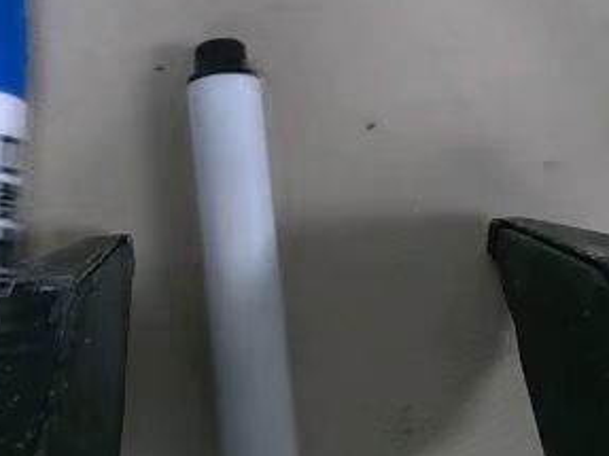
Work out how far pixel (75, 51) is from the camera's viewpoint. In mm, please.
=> 111 millimetres.
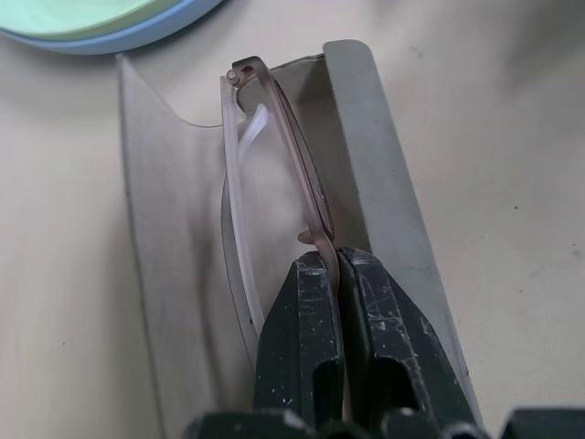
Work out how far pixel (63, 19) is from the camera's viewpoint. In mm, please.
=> 176 millimetres.
